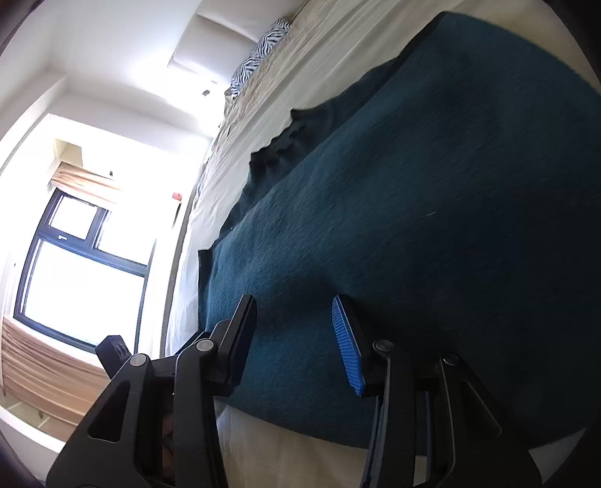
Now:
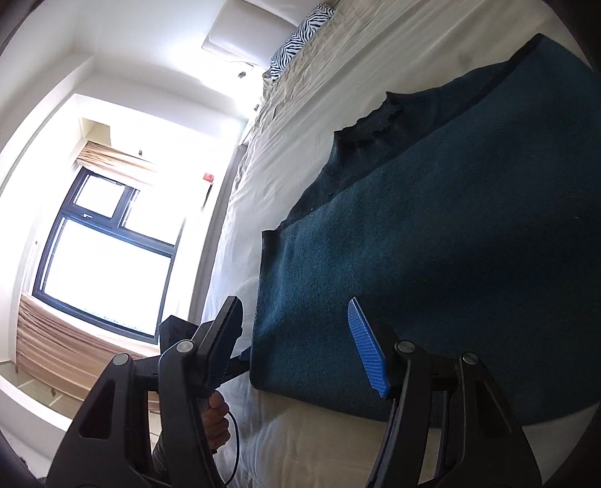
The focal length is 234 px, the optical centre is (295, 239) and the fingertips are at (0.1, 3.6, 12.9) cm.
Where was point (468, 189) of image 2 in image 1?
[328, 200]
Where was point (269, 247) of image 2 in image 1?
[205, 266]
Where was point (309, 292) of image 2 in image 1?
[220, 304]
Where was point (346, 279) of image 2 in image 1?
[240, 292]
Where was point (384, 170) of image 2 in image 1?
[277, 188]
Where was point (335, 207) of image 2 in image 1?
[241, 226]
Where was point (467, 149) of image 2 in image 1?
[336, 158]
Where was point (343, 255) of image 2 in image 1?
[240, 270]
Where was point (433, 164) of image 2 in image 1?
[309, 178]
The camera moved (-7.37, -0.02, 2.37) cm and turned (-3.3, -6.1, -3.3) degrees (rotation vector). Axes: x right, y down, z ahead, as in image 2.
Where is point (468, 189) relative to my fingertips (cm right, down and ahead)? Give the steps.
Match in image 1: (328, 200)
Lens distortion: too large to triangulate
Depth by eye ≈ 12.9 cm
Right of the camera ≈ 12.3 cm
Down from the camera ≈ -3.6 cm
Offset = (right, down, depth) − fingertips = (12.3, -3.6, 12.9) − (0.1, 3.6, 12.9) = (12.2, -7.2, 0.0) cm
If I closed now, would that point be between the fingertips? no
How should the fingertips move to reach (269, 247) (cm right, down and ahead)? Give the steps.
Match in image 1: (205, 266)
Lens distortion: too large to triangulate
Depth by eye ≈ 36.4 cm
Right of the camera = (x − centre x) × depth / focal length = (269 − 295) × 36.4 / 234 = -4.0 cm
Down from the camera = (y − centre y) × depth / focal length = (247 − 239) × 36.4 / 234 = 1.2 cm
Offset = (right, down, depth) − fingertips = (-4.0, 1.2, 36.4) − (0.1, 3.6, 12.9) = (-4.1, -2.4, 23.5) cm
If I closed now, would that point be between the fingertips? no
